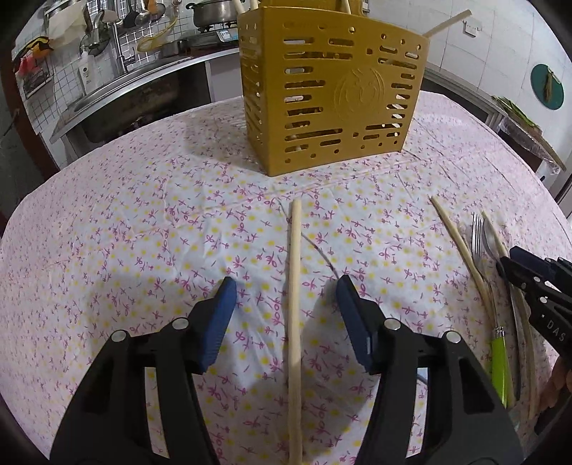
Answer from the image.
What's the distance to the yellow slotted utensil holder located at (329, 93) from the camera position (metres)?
0.132 m
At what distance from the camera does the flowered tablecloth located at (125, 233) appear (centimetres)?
13.6 cm
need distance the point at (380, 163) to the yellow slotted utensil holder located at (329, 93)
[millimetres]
86 mm
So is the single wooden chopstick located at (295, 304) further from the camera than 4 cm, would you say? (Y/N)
Y
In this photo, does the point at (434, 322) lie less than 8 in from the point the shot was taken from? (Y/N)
Y
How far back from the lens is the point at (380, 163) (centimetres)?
18.5 cm
